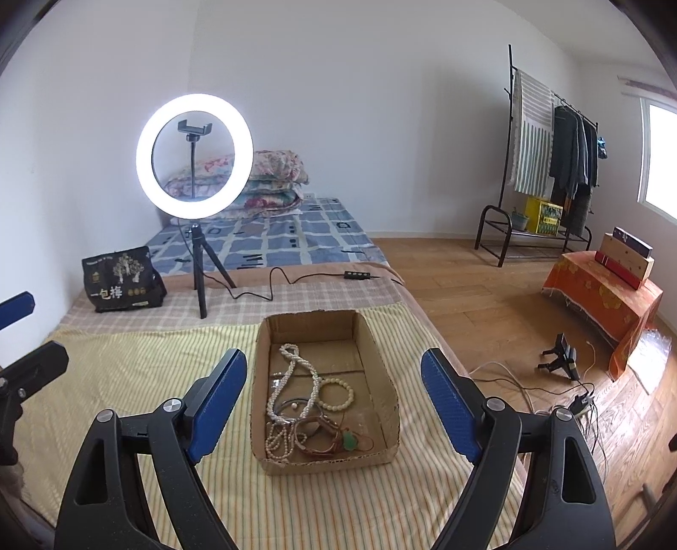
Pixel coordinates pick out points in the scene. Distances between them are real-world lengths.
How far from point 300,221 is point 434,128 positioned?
1.256 metres

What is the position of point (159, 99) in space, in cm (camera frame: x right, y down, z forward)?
(-91.4, -91.3, 88.2)

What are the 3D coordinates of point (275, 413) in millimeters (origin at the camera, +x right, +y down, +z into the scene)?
(-87, 192, 321)

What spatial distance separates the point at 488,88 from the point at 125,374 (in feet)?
8.419

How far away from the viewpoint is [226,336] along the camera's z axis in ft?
1.505

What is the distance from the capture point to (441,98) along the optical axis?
148.3 cm

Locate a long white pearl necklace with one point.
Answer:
[292, 368]

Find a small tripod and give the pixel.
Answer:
(561,357)

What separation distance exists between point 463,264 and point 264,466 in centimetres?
165.0

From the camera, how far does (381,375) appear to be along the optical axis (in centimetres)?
34.0

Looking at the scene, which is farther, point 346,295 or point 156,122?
point 346,295

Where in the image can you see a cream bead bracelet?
(335, 394)

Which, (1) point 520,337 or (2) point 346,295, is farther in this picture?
(1) point 520,337

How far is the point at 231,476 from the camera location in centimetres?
23.2

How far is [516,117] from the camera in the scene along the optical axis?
49.23 inches

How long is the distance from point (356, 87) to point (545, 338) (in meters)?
1.812

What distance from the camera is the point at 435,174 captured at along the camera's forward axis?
5.783 ft

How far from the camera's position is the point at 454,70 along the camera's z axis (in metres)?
1.376

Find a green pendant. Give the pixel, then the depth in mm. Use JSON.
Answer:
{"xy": [349, 441], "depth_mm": 284}

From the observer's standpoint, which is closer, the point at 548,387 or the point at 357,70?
the point at 548,387

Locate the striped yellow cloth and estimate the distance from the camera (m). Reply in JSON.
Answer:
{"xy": [125, 380], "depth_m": 0.325}

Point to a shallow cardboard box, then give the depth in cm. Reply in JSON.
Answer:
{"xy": [385, 376], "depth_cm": 32.8}

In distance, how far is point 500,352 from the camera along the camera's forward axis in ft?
2.879
